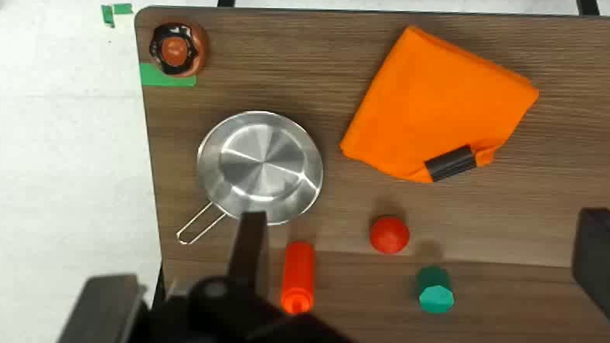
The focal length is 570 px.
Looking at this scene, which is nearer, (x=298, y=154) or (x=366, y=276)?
(x=298, y=154)

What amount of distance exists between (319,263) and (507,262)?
231mm

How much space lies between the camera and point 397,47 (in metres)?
0.569

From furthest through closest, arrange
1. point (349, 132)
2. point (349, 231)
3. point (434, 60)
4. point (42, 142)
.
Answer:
1. point (42, 142)
2. point (349, 231)
3. point (349, 132)
4. point (434, 60)

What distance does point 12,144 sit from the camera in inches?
58.33

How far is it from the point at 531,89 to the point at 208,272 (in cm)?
44.3

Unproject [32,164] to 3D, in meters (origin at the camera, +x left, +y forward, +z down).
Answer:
(0.708, 1.503, -0.019)

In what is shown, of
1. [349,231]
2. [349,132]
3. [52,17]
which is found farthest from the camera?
[52,17]

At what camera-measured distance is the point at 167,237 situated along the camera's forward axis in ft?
2.346

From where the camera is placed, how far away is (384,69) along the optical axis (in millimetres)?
584

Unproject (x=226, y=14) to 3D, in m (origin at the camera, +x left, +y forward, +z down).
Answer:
(0.081, 0.587, -0.162)

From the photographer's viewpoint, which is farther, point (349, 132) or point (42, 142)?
point (42, 142)

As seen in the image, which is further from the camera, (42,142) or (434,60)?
(42,142)

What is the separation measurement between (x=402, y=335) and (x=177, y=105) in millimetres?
416

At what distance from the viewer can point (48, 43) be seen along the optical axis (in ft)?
4.432

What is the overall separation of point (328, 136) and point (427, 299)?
0.767 ft

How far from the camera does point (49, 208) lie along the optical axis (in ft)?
5.123

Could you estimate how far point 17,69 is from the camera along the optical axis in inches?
54.58

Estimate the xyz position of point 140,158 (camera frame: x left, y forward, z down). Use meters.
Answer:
(0.419, 1.465, -0.033)

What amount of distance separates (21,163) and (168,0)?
609mm

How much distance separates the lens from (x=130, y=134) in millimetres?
1435

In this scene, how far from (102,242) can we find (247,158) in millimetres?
1089

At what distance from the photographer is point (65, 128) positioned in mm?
1446
